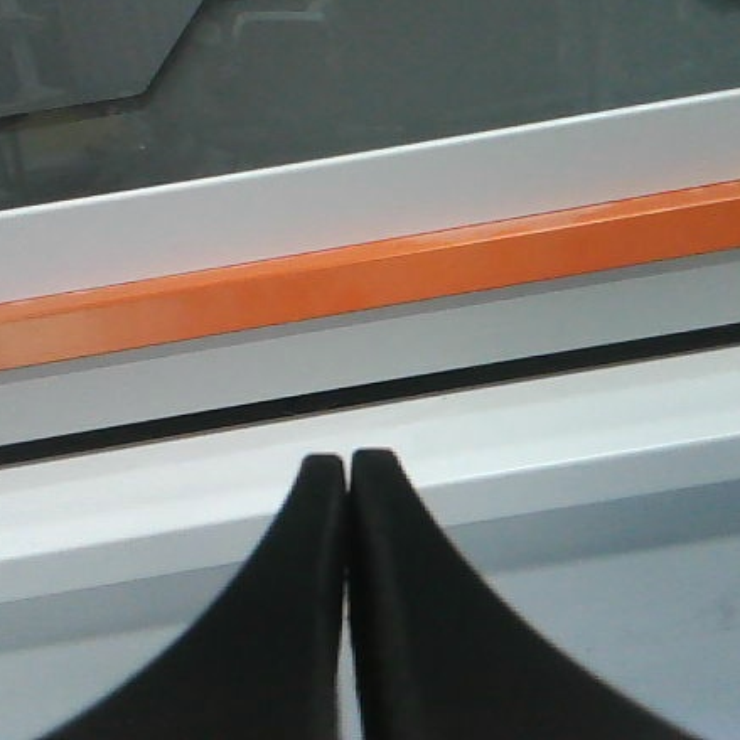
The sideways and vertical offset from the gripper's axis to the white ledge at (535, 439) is 8 cm right and 10 cm down.
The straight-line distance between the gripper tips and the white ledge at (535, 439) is 21 cm.
